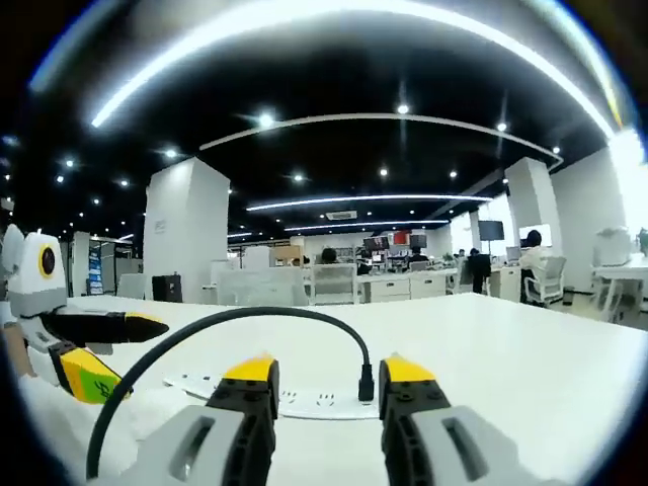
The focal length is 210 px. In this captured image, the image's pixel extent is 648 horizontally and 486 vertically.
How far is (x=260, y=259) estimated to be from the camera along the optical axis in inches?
82.74

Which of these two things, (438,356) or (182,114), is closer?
(438,356)

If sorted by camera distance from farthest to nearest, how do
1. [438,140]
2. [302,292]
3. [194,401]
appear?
[438,140], [302,292], [194,401]

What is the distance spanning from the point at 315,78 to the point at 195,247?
2455 millimetres

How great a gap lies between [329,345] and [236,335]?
0.209 meters

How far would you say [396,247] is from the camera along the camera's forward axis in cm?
555.1

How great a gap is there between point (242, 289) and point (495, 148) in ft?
14.335

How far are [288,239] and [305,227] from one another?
537 mm

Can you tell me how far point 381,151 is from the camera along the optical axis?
3311 mm

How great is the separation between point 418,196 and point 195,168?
4.492m

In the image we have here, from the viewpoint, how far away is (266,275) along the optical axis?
98.0cm

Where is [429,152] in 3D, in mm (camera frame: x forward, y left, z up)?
(3214, -1856, 1884)

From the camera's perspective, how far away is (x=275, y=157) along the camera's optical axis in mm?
3345

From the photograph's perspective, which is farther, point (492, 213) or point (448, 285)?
point (492, 213)

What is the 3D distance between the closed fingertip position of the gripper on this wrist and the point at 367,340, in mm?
266

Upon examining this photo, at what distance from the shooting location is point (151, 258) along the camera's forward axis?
216.6cm

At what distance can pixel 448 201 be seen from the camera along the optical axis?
4816 millimetres

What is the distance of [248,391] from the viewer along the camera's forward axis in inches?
2.60

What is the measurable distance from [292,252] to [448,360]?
9.581ft

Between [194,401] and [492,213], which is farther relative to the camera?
[492,213]

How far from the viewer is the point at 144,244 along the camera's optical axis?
220.0 centimetres

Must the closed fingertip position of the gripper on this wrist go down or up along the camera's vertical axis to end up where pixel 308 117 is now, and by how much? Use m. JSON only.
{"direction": "up", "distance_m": 1.656}

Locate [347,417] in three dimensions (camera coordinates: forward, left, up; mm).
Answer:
(155, -19, -148)

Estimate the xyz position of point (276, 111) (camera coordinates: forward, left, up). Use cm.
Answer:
(222.0, 64.0, 184.7)

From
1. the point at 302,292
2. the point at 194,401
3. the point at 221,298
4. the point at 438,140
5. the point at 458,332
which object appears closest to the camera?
the point at 194,401

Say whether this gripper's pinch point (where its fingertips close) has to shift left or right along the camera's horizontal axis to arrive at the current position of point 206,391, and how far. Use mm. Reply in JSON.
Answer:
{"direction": "left", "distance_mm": 149}

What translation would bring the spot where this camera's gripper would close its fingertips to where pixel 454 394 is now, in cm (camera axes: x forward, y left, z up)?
(3.2, -12.2, -8.9)
